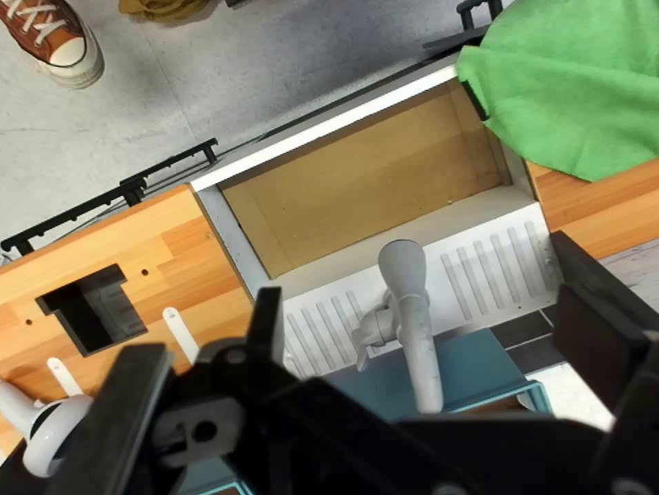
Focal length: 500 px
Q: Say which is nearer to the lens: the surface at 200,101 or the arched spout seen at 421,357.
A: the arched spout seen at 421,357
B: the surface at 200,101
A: A
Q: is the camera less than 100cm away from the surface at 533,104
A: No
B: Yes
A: B
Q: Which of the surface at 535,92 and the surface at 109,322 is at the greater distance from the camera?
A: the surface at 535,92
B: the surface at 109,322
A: B
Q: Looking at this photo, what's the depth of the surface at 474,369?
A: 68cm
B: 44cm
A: B
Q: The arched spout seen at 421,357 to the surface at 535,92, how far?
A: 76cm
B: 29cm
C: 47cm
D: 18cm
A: B
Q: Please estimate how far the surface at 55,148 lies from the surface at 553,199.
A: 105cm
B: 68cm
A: A
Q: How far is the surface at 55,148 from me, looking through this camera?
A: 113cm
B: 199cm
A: A
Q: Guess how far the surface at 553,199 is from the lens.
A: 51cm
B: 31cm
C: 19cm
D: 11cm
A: A
